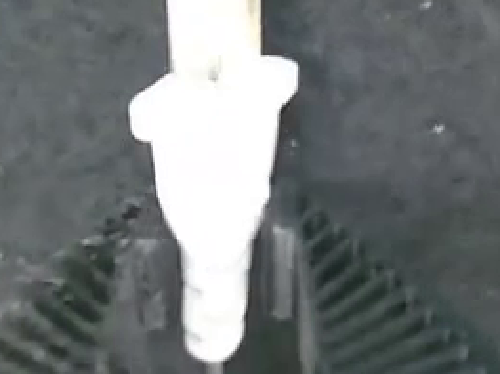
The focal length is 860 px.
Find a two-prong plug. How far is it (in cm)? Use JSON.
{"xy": [212, 134], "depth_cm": 10.4}
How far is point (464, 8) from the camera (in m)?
0.11
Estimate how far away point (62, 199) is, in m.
0.12
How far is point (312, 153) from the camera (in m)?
0.12
